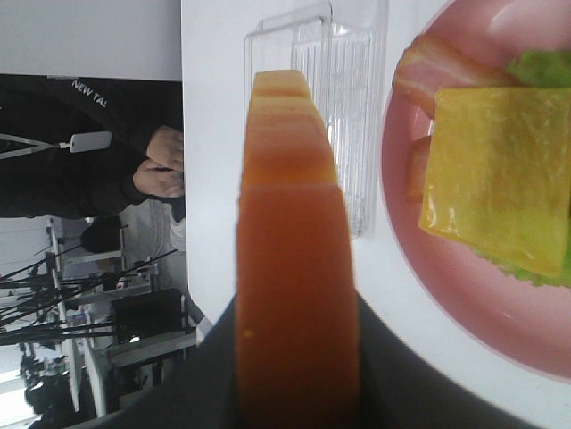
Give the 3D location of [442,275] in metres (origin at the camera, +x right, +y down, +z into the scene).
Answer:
(0.098, 0.048, 0.280)

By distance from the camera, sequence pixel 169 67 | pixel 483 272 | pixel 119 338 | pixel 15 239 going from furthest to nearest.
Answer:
1. pixel 15 239
2. pixel 119 338
3. pixel 169 67
4. pixel 483 272

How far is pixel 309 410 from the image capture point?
72 millimetres

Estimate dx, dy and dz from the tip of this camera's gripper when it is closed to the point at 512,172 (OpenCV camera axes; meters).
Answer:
(0.111, -0.044, 0.101)

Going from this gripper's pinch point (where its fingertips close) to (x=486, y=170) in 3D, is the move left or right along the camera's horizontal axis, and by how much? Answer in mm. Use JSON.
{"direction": "right", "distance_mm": 104}

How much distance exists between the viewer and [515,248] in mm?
222

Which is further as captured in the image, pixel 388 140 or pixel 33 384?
pixel 33 384

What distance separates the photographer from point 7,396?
3.39 meters

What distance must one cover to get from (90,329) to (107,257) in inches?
45.66

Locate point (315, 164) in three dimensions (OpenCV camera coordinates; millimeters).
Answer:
(6, -7, 86)

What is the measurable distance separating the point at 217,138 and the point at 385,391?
59.2 centimetres

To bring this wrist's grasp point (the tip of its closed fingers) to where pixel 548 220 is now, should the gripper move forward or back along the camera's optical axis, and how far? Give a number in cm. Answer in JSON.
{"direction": "forward", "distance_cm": 8.8}

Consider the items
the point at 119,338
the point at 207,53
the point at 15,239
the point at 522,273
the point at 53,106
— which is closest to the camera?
the point at 522,273

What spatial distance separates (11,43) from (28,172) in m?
0.46

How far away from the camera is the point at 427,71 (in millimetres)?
264

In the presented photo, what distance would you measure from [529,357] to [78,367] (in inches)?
129.38

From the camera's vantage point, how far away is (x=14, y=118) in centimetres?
95.5

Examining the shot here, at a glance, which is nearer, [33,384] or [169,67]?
[169,67]

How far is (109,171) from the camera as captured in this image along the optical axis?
1.10 m

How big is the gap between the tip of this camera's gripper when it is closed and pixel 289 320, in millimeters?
49

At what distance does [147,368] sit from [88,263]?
1.22 meters

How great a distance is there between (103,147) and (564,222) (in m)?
1.04

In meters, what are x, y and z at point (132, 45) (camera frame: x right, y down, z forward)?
(-0.242, -0.242, 0.711)

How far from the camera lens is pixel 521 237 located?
219 millimetres

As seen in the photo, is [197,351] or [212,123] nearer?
[197,351]

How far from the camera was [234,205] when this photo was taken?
2.001 ft

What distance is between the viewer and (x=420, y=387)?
7.0cm
